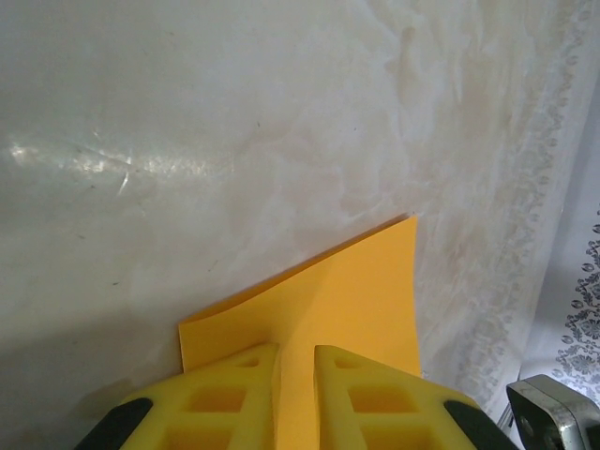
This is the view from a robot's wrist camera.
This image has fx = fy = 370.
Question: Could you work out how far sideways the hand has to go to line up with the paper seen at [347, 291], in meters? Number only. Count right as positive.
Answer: +0.016

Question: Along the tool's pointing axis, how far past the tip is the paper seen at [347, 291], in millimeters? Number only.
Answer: 26

